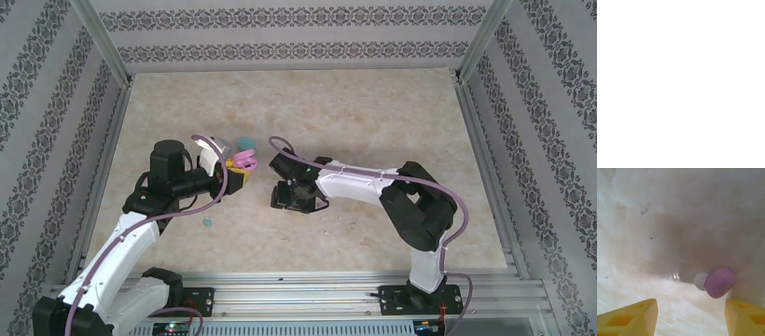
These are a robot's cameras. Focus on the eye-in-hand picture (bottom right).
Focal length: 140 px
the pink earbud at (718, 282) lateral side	right
